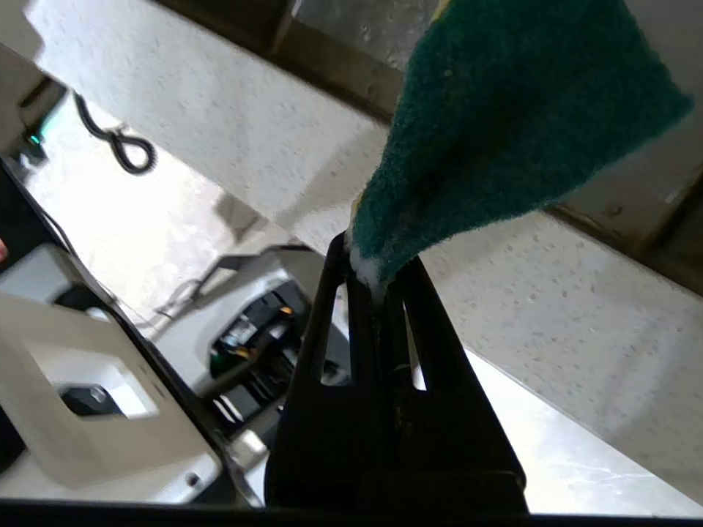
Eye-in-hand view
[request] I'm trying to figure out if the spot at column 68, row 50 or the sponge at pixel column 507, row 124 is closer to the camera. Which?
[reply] sponge at pixel column 507, row 124
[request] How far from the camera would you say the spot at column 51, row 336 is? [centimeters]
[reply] 30.5
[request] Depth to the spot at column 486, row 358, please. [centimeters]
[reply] 31.4
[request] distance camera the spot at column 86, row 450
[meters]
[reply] 0.242
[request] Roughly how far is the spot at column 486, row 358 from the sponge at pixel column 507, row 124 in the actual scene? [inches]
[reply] 9.6
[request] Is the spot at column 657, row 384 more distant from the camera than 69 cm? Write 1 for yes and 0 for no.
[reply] 0
